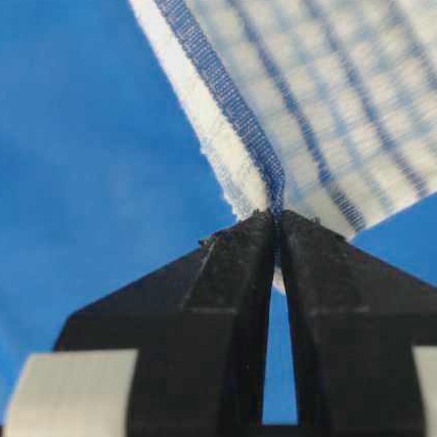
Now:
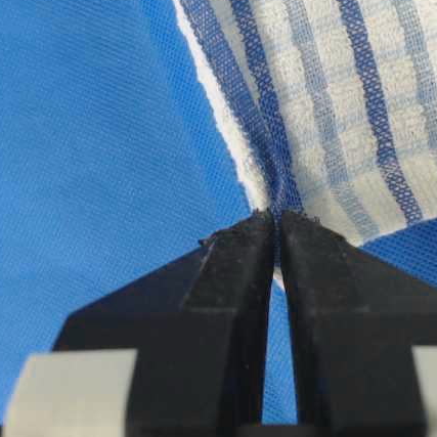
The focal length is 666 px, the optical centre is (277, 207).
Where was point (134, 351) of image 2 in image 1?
on the gripper
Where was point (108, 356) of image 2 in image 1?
on the gripper
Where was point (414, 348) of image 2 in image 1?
on the gripper
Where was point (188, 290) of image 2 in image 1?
on the gripper
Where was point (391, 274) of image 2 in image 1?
on the gripper
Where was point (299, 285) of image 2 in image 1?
on the gripper
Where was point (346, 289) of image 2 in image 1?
on the gripper
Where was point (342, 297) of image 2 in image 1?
on the gripper
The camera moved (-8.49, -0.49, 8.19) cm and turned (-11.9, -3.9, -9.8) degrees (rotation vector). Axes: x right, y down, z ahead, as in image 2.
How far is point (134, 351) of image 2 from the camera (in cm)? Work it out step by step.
Match in image 1: it moves with the camera, so can't triangulate
Depth ≈ 7.8 cm
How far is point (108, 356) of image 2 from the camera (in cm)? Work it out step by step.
Match in image 1: it moves with the camera, so can't triangulate
Depth ≈ 7.7 cm
